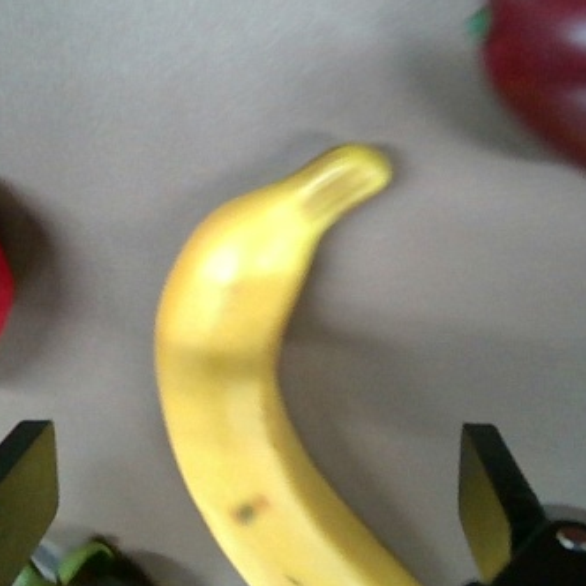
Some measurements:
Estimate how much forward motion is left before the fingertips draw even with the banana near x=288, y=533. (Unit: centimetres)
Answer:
3.7
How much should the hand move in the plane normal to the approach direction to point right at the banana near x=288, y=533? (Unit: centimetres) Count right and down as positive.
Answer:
[0.7, 4.1]
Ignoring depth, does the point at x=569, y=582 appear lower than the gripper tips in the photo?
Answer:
yes
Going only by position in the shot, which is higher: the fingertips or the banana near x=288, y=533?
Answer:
the fingertips
